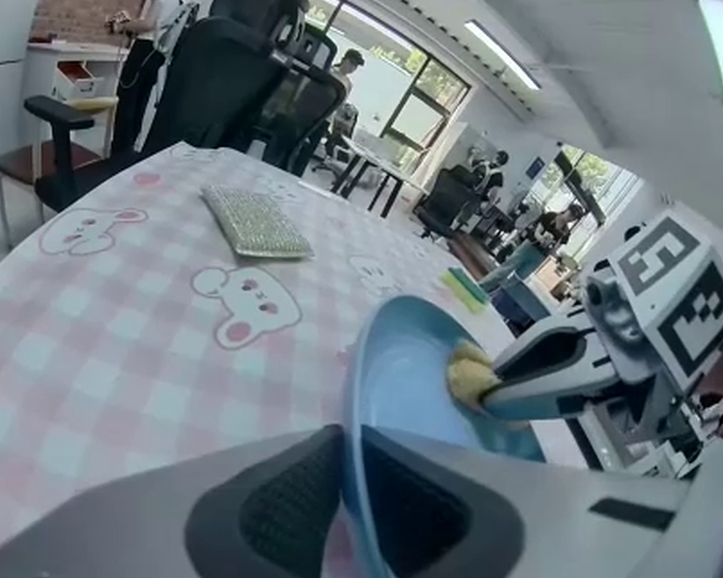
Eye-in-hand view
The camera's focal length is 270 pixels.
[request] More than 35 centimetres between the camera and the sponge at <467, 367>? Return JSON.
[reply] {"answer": false}
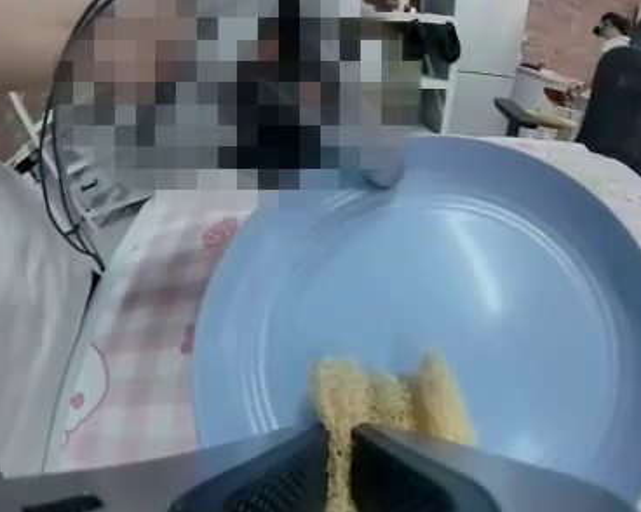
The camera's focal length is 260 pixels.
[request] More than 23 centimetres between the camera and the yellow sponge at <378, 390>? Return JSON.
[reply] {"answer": false}
